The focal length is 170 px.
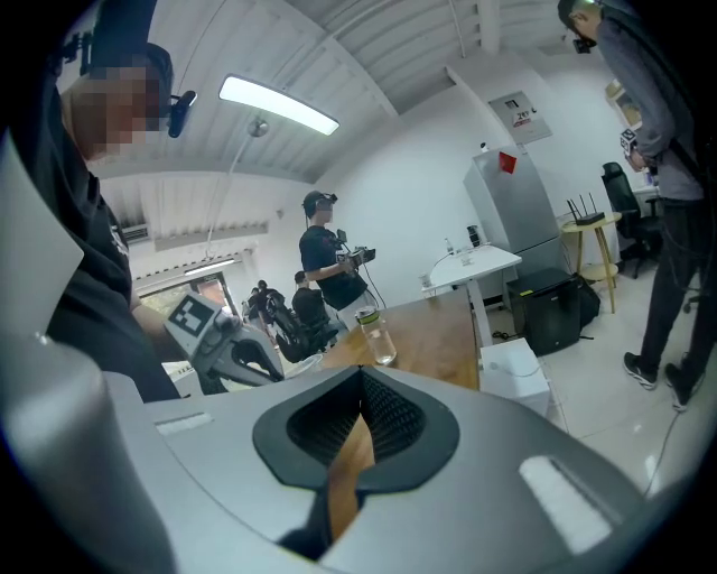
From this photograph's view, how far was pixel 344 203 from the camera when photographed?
243.1cm

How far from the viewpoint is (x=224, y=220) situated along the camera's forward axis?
260.3cm

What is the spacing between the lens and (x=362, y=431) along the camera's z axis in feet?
0.858

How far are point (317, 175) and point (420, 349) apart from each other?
9.954ft

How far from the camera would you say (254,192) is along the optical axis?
236.1 cm

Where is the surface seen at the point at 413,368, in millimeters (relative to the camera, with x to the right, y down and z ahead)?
(135, 215, 390)

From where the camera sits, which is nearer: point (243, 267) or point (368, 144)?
point (368, 144)

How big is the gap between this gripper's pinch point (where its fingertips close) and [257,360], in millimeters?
232

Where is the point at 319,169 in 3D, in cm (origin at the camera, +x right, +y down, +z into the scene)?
(-67.5, -188.9, 249.2)

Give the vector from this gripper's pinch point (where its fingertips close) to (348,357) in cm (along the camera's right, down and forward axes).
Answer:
(-3.5, 22.5, 49.7)

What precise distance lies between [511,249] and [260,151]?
9.428ft

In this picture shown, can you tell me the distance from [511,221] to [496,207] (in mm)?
156

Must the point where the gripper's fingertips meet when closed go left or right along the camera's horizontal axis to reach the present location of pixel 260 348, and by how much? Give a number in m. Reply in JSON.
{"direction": "left", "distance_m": 0.150}

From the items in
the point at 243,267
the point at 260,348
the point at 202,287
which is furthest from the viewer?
the point at 243,267

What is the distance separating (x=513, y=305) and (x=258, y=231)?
177.39 inches

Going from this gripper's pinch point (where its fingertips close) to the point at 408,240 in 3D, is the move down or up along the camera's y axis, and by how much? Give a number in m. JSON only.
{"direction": "up", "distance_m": 0.593}

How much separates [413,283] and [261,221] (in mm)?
3463

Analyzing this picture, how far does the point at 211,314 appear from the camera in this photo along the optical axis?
0.656ft

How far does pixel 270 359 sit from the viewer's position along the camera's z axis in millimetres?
229

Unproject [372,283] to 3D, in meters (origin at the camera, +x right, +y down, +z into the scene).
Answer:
(0.183, 0.004, 2.514)

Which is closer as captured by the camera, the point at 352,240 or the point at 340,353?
the point at 340,353

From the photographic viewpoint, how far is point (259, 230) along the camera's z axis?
11.525 feet

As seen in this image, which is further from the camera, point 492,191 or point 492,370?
point 492,191

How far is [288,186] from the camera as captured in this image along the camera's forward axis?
2661mm

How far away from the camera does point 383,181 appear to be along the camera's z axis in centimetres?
203.2

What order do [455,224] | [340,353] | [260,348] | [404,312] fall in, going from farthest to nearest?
[455,224] > [404,312] > [340,353] > [260,348]

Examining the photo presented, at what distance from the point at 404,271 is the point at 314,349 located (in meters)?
1.488
